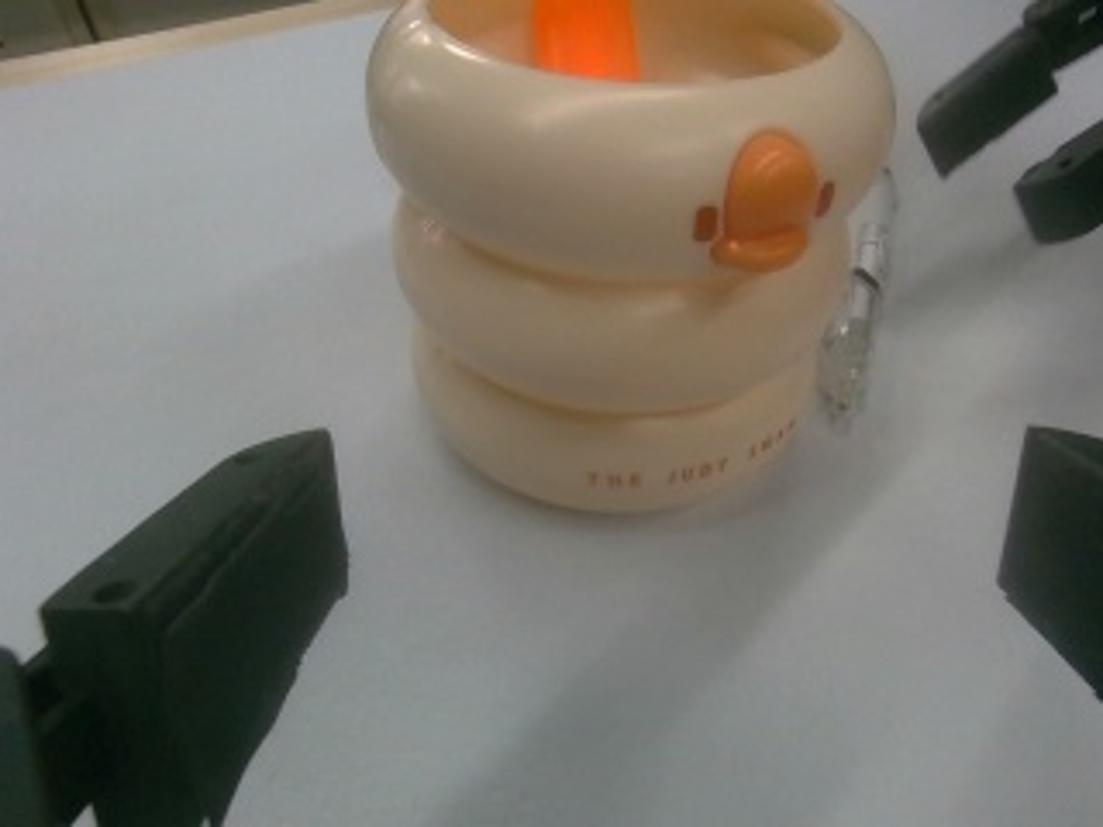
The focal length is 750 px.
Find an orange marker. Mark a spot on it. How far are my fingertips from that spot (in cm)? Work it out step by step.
Where the fingertips would meet: pixel (664, 463), depth ≈ 11.4 cm
Orange marker: pixel (598, 49), depth ≈ 16.6 cm
Ahead = object depth − fingertip depth = 16.6 − 11.4 = 5.2 cm
Right of the fingertips ≈ -1.0 cm
Down from the fingertips ≈ -8.9 cm
Total distance = √(ahead² + right² + down²) = √(5.2² + (-1.0)² + (-8.9)²) = 10.4 cm
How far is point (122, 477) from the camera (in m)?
0.18
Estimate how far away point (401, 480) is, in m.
0.19
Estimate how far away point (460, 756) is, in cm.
14.2
